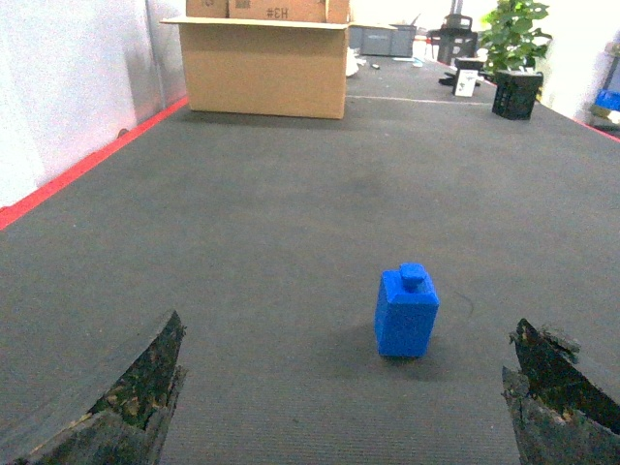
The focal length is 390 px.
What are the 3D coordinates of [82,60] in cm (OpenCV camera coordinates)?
(-49.3, -38.1, 80.9)

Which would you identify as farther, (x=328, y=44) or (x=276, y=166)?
(x=328, y=44)

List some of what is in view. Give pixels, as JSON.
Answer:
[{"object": "brown cardboard box", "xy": [266, 63]}]

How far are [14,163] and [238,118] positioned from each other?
59.9cm

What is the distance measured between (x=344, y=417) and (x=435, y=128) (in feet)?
3.223

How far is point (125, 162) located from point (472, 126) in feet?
3.113

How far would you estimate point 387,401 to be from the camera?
0.335m

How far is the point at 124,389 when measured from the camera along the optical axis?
73mm

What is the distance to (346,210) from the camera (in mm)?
641

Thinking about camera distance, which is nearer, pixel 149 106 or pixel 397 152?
pixel 397 152

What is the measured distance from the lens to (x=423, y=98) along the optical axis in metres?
1.526

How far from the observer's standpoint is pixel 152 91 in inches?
44.74

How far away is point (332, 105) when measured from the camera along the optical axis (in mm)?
1130

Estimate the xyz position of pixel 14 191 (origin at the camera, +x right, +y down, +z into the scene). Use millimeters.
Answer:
(-507, -86, 645)

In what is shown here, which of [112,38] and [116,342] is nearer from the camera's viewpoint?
[116,342]

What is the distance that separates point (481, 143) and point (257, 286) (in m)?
0.806

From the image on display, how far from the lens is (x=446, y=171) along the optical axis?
823 millimetres

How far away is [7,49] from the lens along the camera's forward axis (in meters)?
0.618
